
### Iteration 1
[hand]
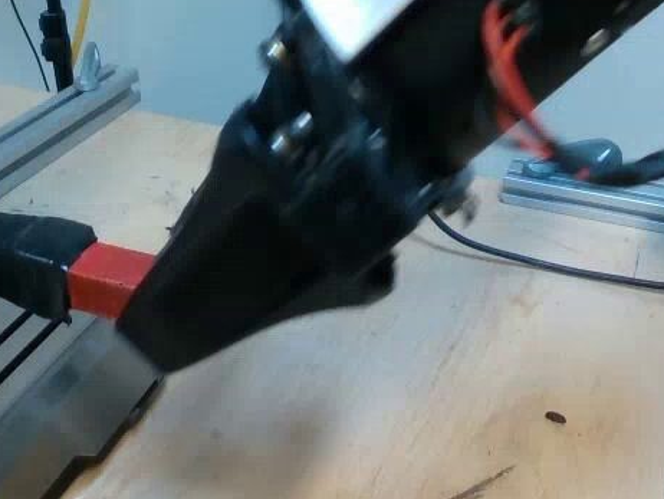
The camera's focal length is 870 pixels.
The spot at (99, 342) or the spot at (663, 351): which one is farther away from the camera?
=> the spot at (663, 351)
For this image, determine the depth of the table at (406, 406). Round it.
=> 0.45 metres
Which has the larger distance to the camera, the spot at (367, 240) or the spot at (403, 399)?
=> the spot at (403, 399)

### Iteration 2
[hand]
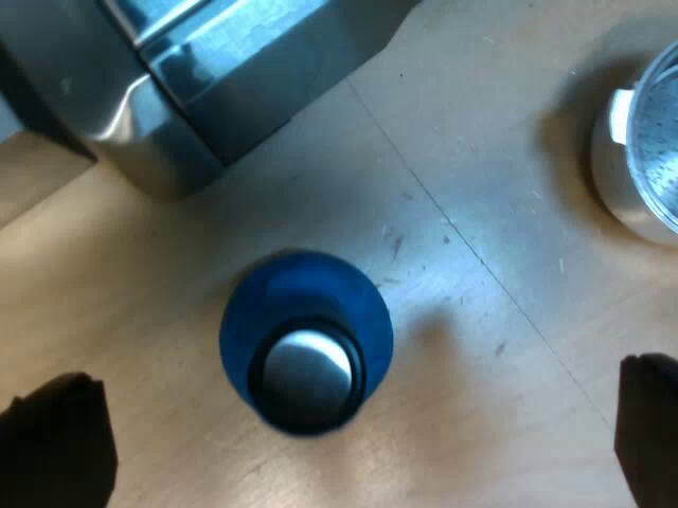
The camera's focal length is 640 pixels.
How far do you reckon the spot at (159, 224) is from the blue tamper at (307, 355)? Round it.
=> 0.09 metres
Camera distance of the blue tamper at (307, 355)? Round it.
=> 0.13 metres
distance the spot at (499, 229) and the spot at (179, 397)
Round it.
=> 0.11 metres
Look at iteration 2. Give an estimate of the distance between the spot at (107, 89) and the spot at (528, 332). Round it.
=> 0.14 metres
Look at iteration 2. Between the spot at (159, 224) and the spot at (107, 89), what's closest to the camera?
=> the spot at (107, 89)

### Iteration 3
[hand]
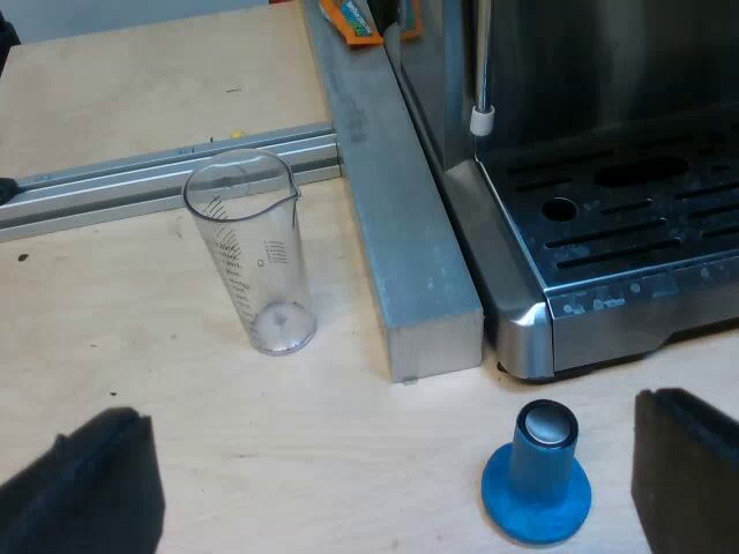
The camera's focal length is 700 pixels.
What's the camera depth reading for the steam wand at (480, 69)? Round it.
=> 0.38 metres
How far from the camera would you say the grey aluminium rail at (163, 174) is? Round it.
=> 0.48 metres
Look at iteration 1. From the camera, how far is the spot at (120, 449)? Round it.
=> 0.41 metres
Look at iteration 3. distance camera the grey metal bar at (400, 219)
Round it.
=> 0.40 metres
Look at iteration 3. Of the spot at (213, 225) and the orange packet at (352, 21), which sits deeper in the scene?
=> the orange packet at (352, 21)
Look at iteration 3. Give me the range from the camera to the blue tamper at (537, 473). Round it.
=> 0.31 metres
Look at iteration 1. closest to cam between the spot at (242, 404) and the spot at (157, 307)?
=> the spot at (157, 307)
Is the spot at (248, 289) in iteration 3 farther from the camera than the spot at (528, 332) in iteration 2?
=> yes
